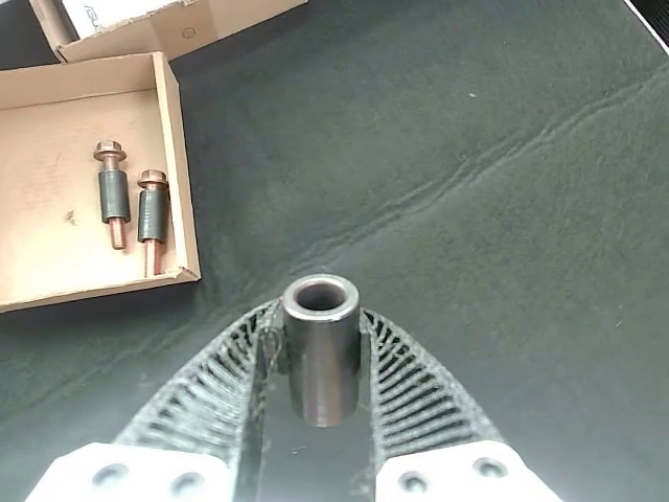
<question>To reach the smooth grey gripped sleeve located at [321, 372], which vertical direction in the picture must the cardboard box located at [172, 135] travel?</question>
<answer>down</answer>
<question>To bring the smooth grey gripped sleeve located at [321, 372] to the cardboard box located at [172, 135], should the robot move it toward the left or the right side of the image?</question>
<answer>left</answer>
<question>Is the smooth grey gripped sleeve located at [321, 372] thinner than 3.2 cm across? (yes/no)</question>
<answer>yes</answer>
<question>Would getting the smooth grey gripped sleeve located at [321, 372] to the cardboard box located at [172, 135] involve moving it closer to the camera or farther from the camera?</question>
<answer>farther</answer>
